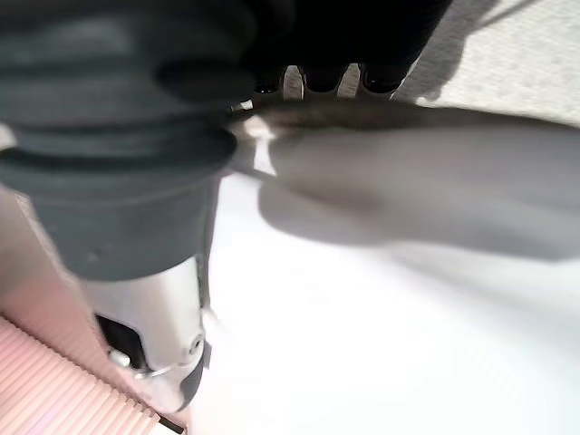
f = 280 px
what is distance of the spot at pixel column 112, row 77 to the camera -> ~9.7 cm
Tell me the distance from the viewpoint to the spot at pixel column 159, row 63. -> ~9.9 cm
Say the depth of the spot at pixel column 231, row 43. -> ~11.3 cm
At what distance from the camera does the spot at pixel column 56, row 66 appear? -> ~9.7 cm
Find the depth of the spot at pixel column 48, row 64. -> ~9.7 cm
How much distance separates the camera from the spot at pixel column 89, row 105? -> ~10.3 cm
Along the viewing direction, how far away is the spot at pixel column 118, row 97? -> ~10.1 cm
